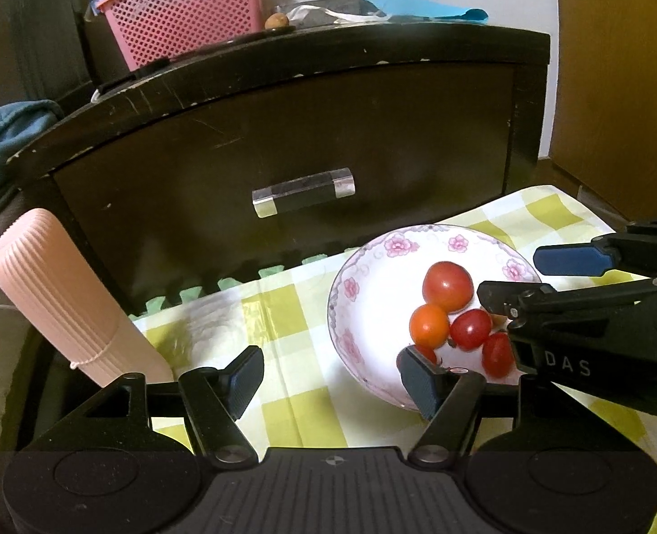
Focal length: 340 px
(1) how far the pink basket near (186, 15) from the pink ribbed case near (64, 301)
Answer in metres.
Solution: about 0.409 m
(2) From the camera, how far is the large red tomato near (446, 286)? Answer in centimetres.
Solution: about 25.2 cm
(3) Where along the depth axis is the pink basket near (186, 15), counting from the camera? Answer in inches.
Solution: about 13.3 in
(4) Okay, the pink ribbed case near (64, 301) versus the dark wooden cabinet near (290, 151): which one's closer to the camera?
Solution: the pink ribbed case
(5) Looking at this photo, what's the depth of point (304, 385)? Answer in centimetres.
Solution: about 25.6 cm
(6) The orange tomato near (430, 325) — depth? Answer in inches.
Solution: about 9.4 in
